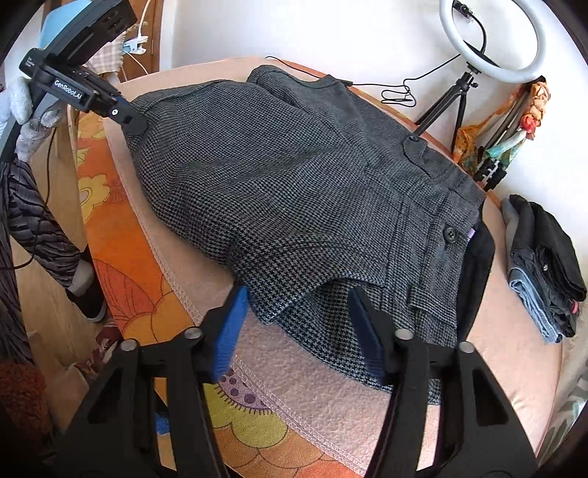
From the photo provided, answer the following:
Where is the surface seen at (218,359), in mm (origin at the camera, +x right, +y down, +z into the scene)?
(-27, 44, 68)

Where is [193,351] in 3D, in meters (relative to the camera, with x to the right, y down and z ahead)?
(-0.035, 0.041, 0.066)

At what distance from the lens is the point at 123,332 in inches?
4.10

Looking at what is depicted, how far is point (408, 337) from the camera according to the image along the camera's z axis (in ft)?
0.231

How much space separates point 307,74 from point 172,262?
1.915 ft

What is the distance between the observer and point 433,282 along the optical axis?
0.551 feet

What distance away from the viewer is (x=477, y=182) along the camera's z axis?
1.268 feet

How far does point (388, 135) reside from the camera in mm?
330

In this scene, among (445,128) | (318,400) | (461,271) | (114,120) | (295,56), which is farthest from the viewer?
(295,56)

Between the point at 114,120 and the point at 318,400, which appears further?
the point at 114,120

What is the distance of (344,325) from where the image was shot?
12.0 cm

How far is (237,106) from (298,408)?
0.284 m

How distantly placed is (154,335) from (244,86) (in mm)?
279

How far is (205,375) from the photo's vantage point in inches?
2.36

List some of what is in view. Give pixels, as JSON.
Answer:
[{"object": "ring light", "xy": [493, 40]}]

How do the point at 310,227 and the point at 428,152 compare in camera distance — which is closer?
the point at 310,227

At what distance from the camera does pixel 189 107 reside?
8.17 inches

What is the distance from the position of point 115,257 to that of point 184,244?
5.8 centimetres
